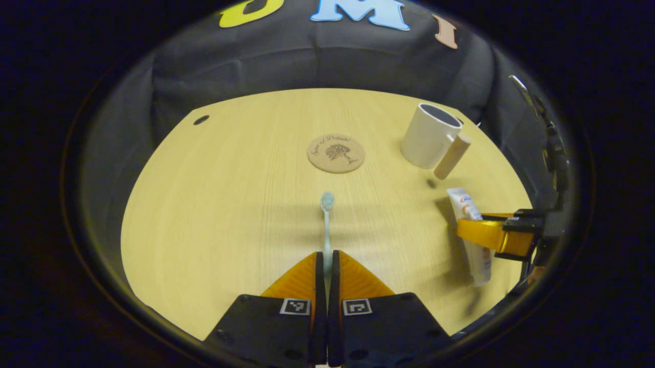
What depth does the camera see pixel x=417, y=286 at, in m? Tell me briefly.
Somewhere near 0.141 metres.
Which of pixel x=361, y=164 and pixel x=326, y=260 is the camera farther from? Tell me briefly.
Pixel x=361, y=164.
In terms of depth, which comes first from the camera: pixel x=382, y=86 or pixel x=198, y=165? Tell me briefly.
Pixel x=198, y=165 is nearer.
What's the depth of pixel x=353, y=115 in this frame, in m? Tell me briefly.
Estimated at 0.343 metres.
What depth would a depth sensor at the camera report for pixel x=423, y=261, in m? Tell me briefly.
Depth: 0.161 metres.
